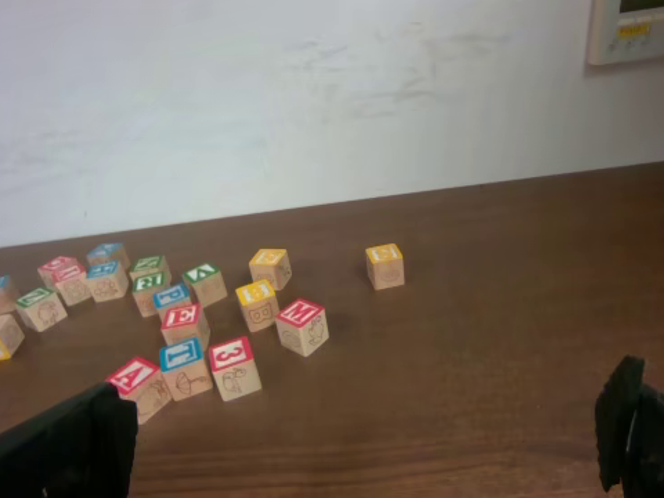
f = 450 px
width of the block at pixel (231, 360) in scene: 29 mm.
